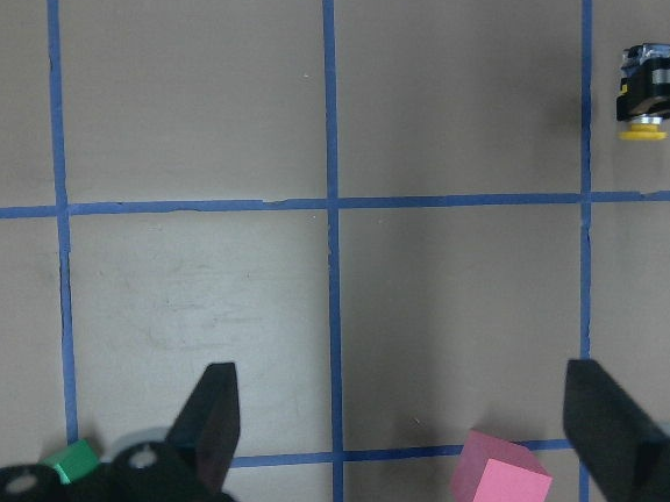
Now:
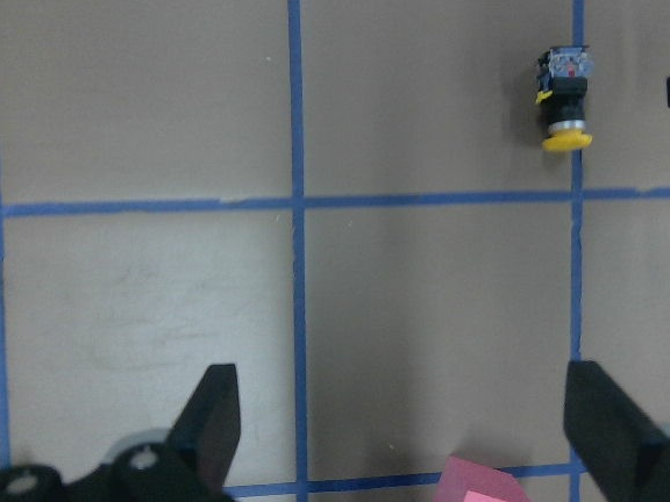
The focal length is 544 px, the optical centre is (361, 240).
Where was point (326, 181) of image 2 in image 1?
[358, 183]
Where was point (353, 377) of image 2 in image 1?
[381, 359]
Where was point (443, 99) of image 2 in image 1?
[465, 109]
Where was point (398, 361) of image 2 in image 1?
[422, 346]
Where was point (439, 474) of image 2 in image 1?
[461, 446]
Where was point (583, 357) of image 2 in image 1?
[590, 345]
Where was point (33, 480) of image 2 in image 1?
on the gripper
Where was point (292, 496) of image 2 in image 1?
[329, 464]
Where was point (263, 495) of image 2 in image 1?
[303, 463]
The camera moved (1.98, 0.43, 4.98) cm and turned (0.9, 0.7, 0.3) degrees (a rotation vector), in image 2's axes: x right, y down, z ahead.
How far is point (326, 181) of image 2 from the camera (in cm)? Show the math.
Same point in image 1: (358, 183)
Lens distortion: small
Corrected for the turn = (358, 183) rotated by (-0.9, -0.7, -0.3) degrees = (351, 192)
Shift in x = 351 − 326 = 25 px
Pixels from centre = 351 − 361 = -10 px
Depth = (focal length × move right − pixels from centre × move ahead) ÷ shift = (544 × 1.98 − (-10) × 4.98) ÷ 25 = (1077.12 − (-49.8)) ÷ 25 = 1126.92 ÷ 25 = 45.1 cm
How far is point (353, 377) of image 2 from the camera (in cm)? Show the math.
Same point in image 1: (381, 359)
Lens distortion: small
Corrected for the turn = (381, 359) rotated by (-0.9, -0.7, -0.3) degrees = (375, 368)
Shift in x = 375 − 353 = 22 px
Pixels from centre = 375 − 361 = 14 px
Depth = (focal length × move right − pixels from centre × move ahead) ÷ shift = (544 × 1.98 − 14 × 4.98) ÷ 22 = (1077.12 − 69.72) ÷ 22 = 1007.4 ÷ 22 = 45.8 cm
